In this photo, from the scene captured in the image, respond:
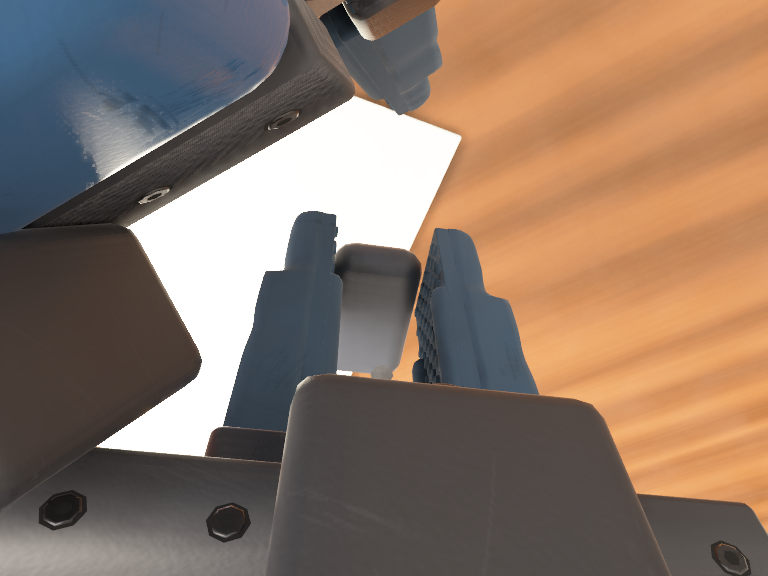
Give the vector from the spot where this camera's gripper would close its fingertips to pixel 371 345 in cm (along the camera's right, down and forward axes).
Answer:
(-0.2, 2.3, 1.1)

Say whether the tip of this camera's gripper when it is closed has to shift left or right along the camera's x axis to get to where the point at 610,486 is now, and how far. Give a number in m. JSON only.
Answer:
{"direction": "right", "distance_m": 0.021}

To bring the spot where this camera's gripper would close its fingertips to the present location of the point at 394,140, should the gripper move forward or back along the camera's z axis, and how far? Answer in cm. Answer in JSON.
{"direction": "forward", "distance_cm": 12.0}

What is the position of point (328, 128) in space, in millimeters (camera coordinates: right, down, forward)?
(-26, -76, 275)

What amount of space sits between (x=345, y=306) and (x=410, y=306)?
0.018 meters

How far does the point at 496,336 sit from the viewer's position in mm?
116

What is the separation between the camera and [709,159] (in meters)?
0.285

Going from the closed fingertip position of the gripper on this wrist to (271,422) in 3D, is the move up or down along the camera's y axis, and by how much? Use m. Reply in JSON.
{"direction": "down", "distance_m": 0.027}

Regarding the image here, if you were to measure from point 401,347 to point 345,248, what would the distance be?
37 millimetres

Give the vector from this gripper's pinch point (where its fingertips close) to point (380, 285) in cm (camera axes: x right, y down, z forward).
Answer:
(0.1, 0.6, -0.2)

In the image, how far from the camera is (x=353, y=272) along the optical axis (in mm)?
154

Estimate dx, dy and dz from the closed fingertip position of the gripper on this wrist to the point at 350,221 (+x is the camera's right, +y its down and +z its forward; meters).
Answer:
(-0.016, -0.028, 0.146)

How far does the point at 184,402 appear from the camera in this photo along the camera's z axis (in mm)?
385

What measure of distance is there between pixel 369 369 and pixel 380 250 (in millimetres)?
40

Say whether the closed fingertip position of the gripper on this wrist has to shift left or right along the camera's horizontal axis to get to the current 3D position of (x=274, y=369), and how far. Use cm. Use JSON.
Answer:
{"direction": "left", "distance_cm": 1.7}

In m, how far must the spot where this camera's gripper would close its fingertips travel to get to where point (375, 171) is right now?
0.139

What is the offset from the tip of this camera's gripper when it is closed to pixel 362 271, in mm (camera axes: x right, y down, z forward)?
(-4, 2, -4)

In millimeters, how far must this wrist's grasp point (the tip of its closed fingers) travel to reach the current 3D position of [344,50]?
78

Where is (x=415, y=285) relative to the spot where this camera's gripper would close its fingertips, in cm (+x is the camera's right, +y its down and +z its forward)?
(1.0, 0.6, 0.1)

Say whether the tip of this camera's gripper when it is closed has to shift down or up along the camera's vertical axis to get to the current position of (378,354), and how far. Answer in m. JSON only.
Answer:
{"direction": "down", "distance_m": 0.026}
